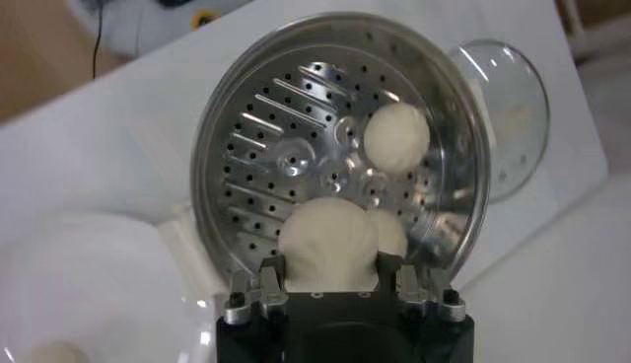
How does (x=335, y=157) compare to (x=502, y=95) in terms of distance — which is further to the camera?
(x=502, y=95)

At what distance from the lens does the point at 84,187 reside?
434mm

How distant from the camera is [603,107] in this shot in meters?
0.976

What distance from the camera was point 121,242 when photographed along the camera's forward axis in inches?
17.44

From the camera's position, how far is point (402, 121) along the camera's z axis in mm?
342

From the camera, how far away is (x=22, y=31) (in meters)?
0.995

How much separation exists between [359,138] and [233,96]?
0.146 m

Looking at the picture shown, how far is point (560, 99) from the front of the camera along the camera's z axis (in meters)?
0.618

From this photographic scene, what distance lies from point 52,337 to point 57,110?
30.5 centimetres

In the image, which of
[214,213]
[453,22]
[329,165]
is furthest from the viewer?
[453,22]

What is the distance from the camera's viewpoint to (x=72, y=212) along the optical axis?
431 millimetres

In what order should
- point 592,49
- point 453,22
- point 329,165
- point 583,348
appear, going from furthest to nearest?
point 592,49
point 453,22
point 583,348
point 329,165

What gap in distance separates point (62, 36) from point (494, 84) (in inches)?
49.11

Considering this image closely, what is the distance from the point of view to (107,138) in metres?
0.437

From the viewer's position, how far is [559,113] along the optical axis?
0.622m

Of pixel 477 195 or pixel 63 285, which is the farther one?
pixel 63 285

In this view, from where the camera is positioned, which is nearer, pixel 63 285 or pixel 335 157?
pixel 335 157

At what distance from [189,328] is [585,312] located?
1.859 feet

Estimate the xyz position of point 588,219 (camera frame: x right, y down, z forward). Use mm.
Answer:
(506, 59, 601)

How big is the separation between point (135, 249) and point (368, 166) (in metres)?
0.338

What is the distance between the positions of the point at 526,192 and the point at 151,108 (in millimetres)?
670

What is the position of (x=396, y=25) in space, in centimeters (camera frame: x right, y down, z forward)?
(7.2, -14.8, 29.5)

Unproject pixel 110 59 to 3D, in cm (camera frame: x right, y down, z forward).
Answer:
(-65.5, -40.4, 101.7)
